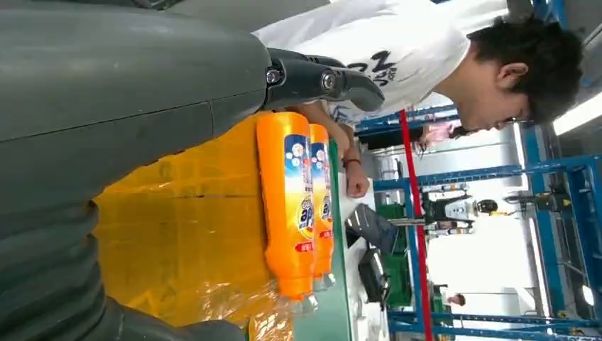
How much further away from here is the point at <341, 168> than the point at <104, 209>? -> About 657 millimeters.
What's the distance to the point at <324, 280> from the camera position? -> About 534 millimeters.
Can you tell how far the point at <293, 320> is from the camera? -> About 517 millimeters.
